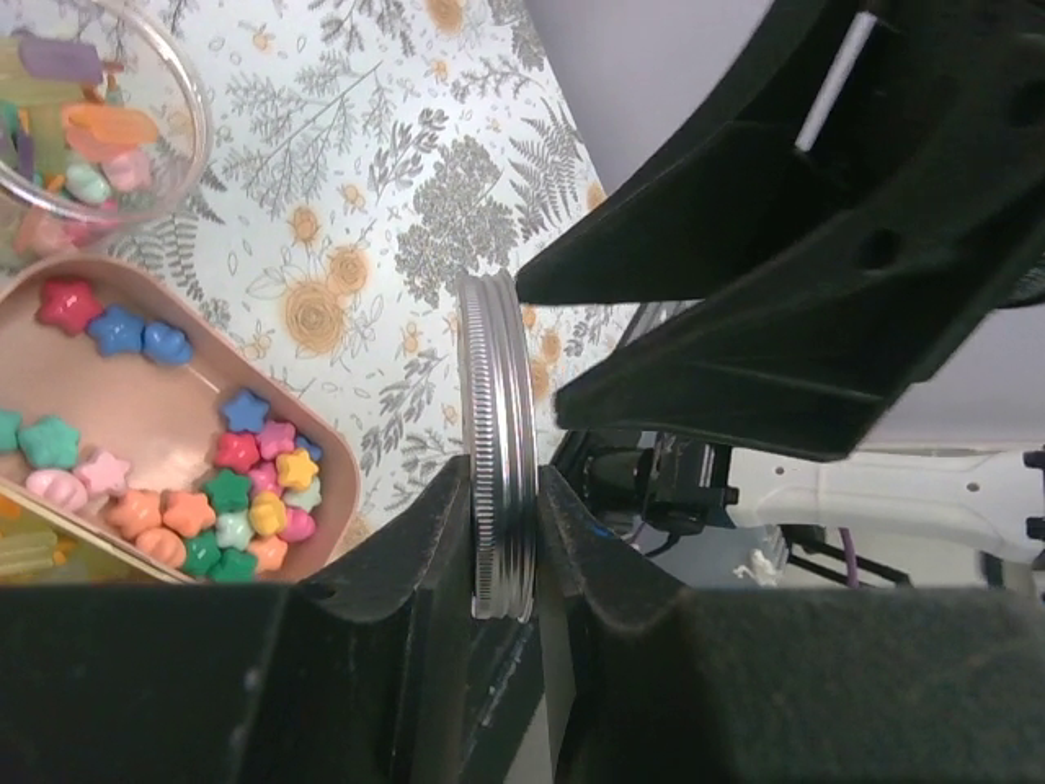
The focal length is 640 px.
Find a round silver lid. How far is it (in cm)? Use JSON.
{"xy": [495, 363], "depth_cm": 12.7}
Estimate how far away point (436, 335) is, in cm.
46.9
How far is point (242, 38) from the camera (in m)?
0.36
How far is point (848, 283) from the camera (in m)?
0.13
